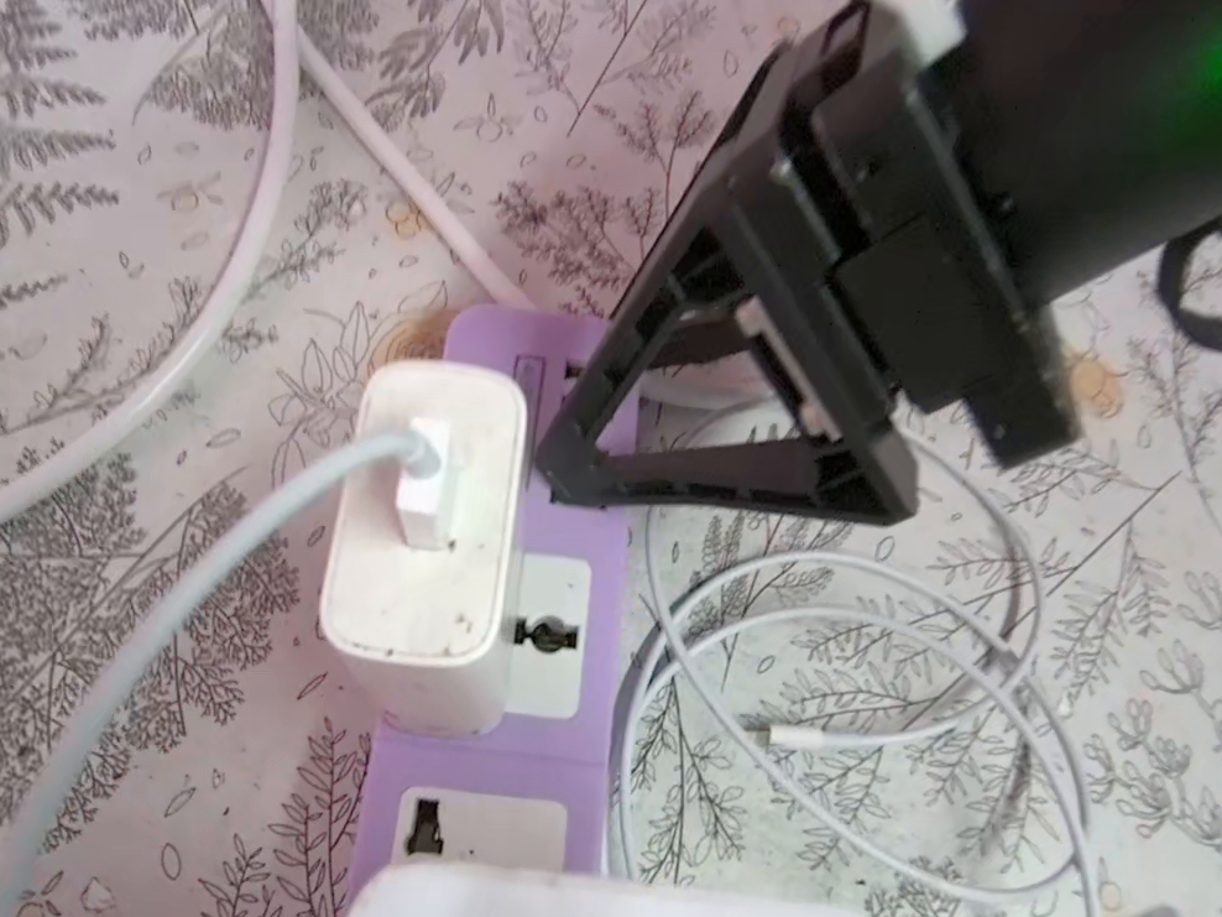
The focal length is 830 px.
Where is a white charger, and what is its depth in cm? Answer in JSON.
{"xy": [418, 571], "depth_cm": 12.1}
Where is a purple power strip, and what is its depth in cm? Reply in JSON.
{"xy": [534, 756], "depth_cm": 17.1}
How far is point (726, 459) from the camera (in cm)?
16.9
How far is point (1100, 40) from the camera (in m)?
0.121
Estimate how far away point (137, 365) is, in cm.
22.5
